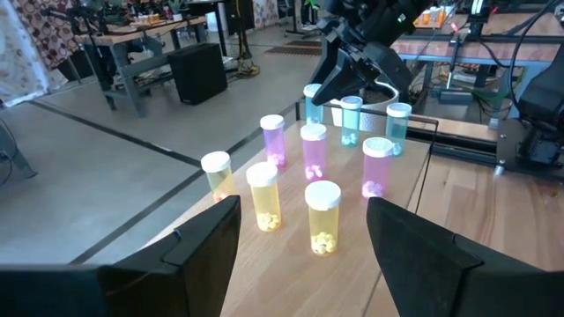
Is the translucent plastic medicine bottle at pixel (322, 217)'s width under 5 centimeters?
Yes
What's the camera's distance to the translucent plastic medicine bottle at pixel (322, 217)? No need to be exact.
Its depth is about 9 inches.
